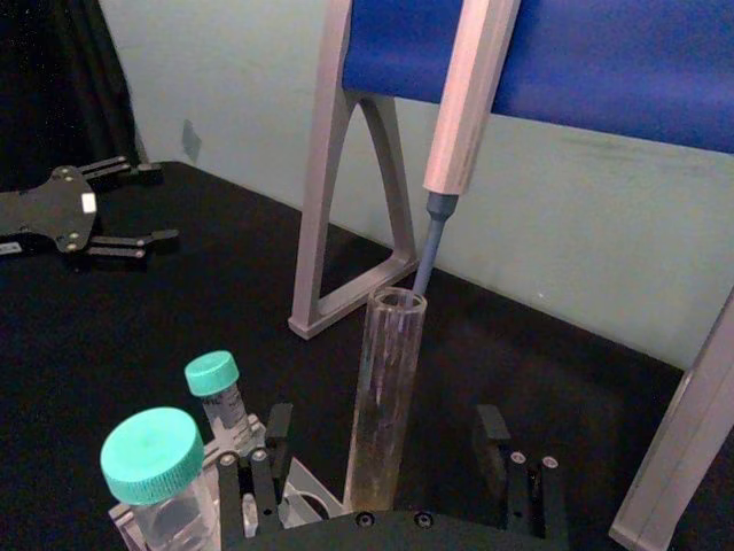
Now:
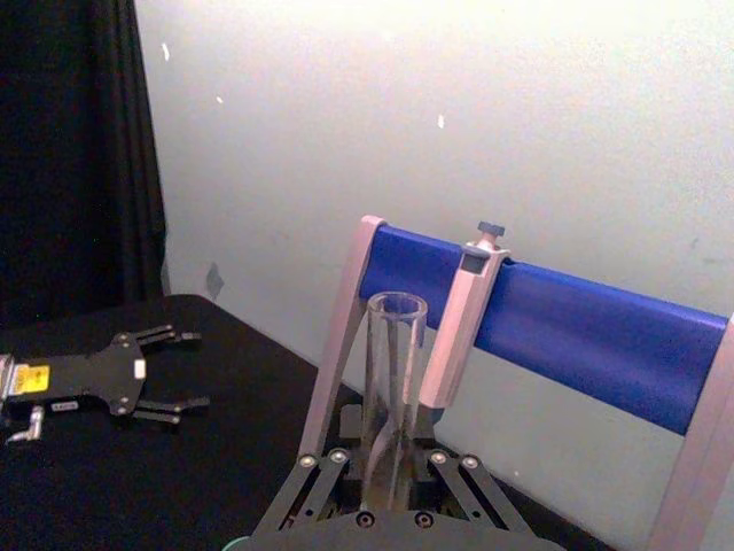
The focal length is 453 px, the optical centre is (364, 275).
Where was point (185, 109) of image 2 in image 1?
out of view
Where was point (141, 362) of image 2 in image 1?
[90, 195]
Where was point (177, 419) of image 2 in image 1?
[141, 253]
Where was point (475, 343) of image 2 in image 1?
[493, 108]
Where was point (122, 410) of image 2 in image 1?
[71, 246]
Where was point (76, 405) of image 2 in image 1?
[18, 247]
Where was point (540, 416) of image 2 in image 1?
[568, 224]
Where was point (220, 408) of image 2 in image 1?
[209, 262]
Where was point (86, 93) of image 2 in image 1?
out of view
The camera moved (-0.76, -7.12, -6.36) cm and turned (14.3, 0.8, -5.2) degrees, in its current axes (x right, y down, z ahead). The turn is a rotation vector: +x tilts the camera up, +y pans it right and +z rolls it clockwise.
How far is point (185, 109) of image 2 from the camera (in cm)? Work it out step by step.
Same point in image 1: out of view, so can't triangulate
Depth by eye ≈ 80.9 cm
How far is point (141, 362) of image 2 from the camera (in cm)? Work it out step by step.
Same point in image 1: (90, 195)
Lens distortion: small
Corrected for the turn = (90, 195) rotated by (-14.3, -0.8, 5.2) degrees = (90, 284)
Shift in y = 284 - 362 = -78 px
Pixels from centre = 284 - 275 = 9 px
Depth = (focal length * move down - pixels from centre * move ahead) / shift = (453 * (-7.12) - 9 * (-6.36)) / (-78) = (-3225.36 - (-57.24)) / (-78) = -3168.12 / (-78) = 40.6 cm
